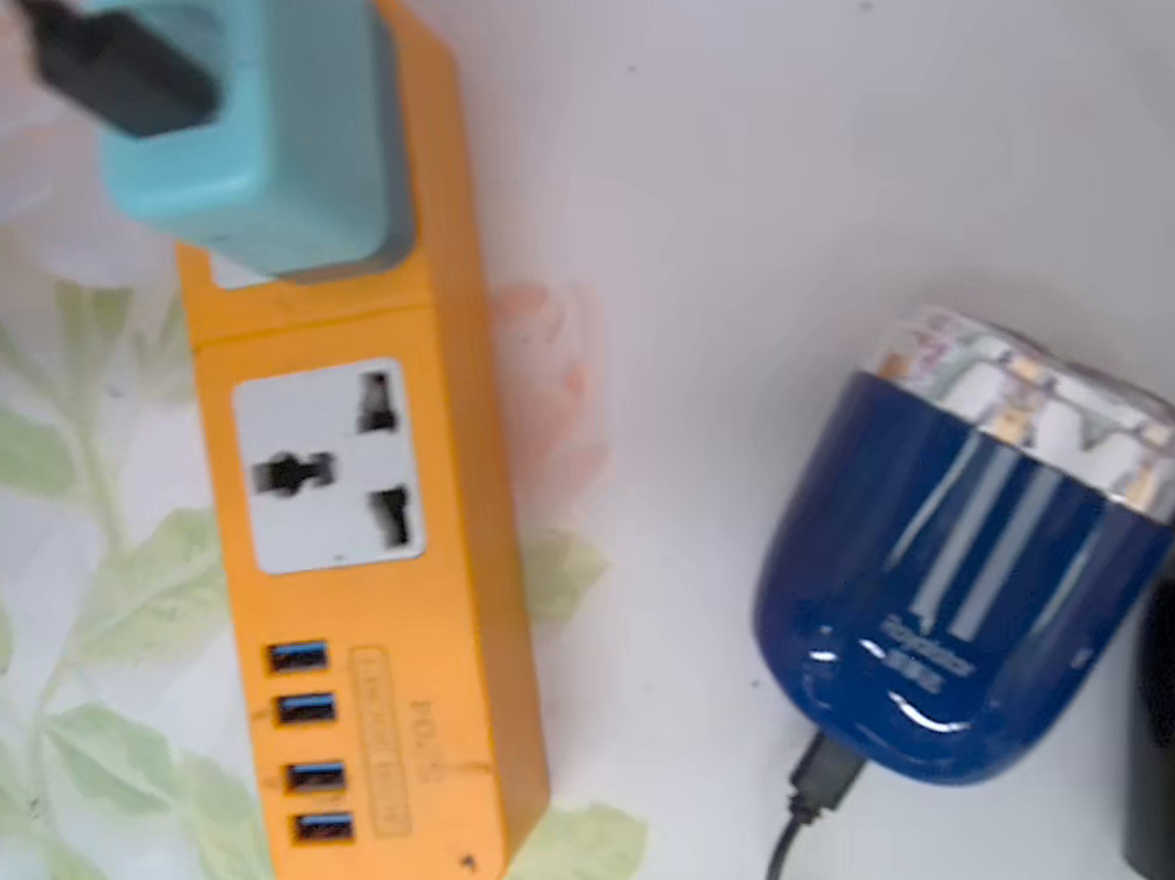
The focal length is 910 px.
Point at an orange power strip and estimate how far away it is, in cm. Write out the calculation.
Position in the image: (386, 650)
Edge pixels: (211, 462), (500, 422)
Apparent span = √((500 − 211)² + (462 − 422)²) = 292 px
Physical span ≈ 5.5 cm
Distance = focal length × physical span ÷ apparent span = 910 × 5.5 ÷ 292 = 17.1 cm
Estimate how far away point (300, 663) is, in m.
0.175
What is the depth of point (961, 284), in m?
0.172
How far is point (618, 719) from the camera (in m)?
0.195
